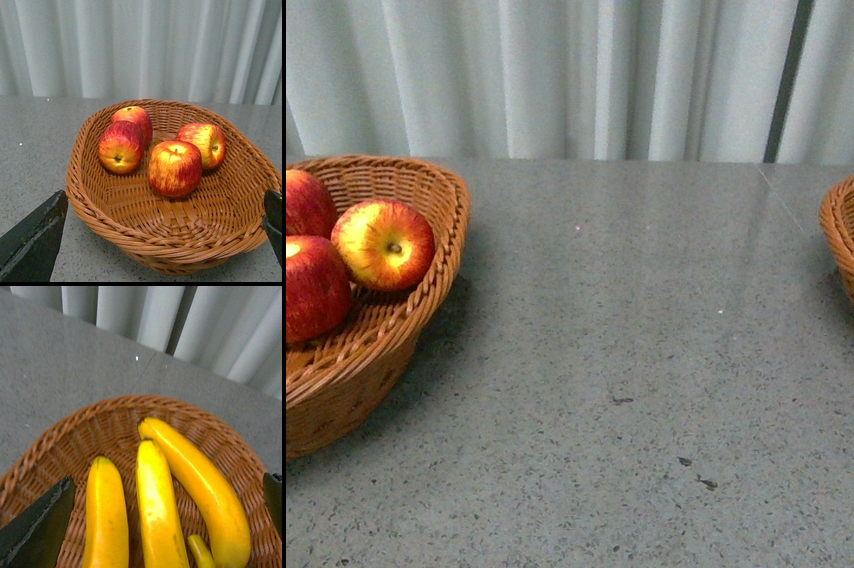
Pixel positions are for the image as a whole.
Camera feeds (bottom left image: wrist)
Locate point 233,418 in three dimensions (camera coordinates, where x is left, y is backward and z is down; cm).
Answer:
(-15.7, -39.6, -1.4)

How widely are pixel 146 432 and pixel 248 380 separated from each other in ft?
1.026

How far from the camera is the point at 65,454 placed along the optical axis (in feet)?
0.810

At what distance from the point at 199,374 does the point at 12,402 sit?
32.9 cm

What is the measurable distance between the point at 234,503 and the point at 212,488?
2.6 cm

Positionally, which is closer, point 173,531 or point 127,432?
point 173,531

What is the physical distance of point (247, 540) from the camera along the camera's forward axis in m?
0.217

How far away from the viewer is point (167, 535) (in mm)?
185

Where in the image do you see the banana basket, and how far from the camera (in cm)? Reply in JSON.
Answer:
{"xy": [31, 457], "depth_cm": 21.6}

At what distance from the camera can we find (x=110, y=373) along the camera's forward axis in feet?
1.322

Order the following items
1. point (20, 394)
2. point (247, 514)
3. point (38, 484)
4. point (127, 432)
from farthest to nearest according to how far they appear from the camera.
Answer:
1. point (20, 394)
2. point (127, 432)
3. point (247, 514)
4. point (38, 484)

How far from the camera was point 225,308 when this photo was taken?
1.318 ft

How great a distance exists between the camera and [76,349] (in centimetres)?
42.8

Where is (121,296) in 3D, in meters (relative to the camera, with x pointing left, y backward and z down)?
(0.036, -0.439, -0.245)

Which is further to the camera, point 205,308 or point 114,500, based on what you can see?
point 205,308

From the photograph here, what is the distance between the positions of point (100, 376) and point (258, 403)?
0.296 meters

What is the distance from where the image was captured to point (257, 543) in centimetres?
22.6

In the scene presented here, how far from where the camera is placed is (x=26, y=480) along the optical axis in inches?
8.24
